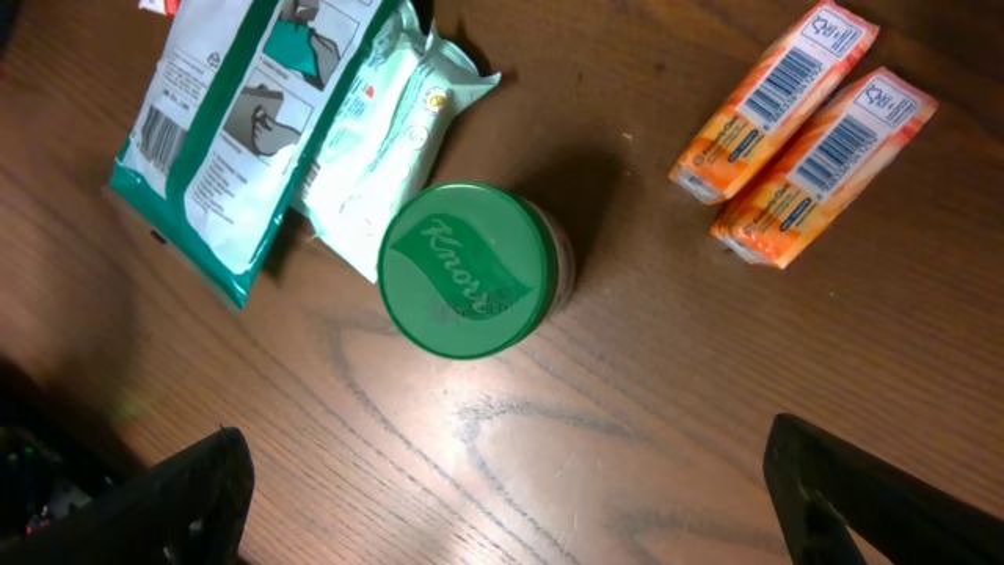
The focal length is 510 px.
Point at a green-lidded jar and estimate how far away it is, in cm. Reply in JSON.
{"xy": [466, 270], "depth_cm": 18.3}
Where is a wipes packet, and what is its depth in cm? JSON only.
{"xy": [378, 135], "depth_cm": 25.4}
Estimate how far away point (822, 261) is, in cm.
22.7
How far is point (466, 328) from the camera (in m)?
0.184
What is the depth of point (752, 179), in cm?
19.4
